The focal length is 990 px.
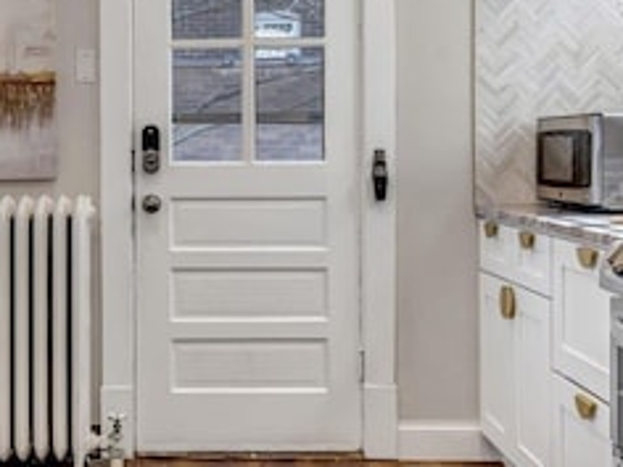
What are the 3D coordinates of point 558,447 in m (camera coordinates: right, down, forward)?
(0.63, 0.55, 2.74)

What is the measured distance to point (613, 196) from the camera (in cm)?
297

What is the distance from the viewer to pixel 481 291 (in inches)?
137

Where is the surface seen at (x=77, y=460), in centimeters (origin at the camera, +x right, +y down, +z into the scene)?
(-75, 72, 315)

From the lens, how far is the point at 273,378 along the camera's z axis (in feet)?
11.4

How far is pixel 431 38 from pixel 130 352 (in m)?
1.48

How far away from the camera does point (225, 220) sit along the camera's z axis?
11.2 ft

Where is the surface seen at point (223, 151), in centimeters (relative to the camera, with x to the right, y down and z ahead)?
(-31, -28, 339)

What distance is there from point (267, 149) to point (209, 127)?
0.21m

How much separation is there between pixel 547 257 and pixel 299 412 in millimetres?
1094

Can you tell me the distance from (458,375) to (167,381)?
0.99 m

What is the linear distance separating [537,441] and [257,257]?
3.49ft

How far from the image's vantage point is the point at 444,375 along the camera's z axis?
352 centimetres

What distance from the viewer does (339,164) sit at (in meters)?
3.43

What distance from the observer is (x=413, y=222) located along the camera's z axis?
347 centimetres

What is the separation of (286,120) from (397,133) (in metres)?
0.38

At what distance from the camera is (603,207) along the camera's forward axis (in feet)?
9.73

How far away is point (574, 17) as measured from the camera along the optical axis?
11.3 ft
